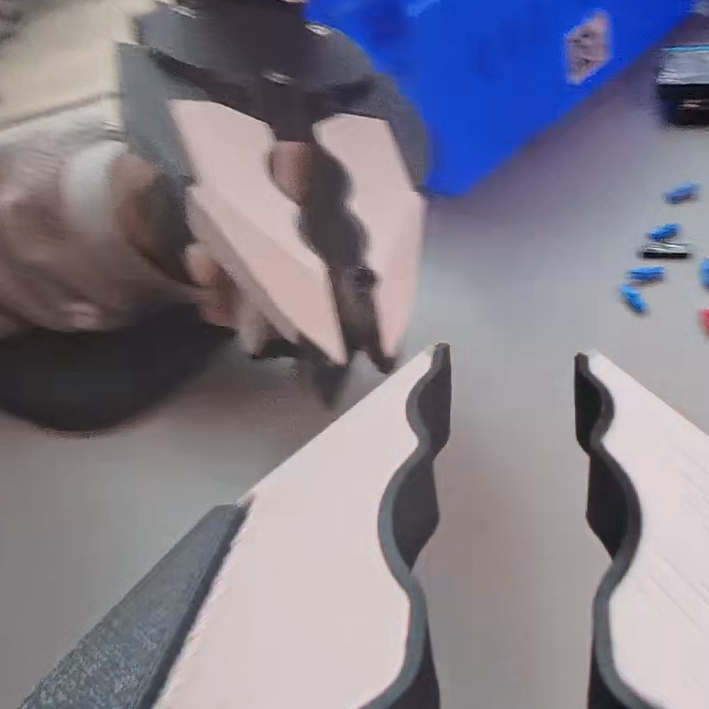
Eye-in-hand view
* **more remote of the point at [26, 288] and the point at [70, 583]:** The point at [26, 288].
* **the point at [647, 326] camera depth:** 29.3 cm.
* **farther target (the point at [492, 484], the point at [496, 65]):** The point at [496, 65].
